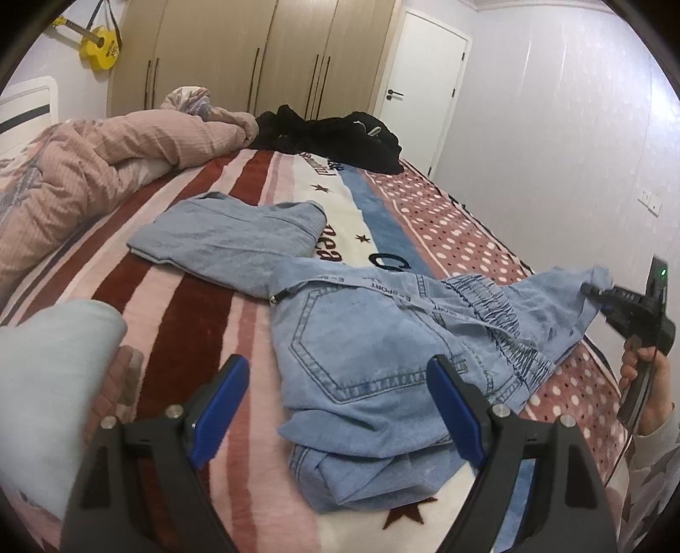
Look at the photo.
### Report the depth value at the spot at <477, 216>.
2047 millimetres.

### At which pixel can you see a bed, and how far away, in mm?
<204, 306>, 259 millimetres

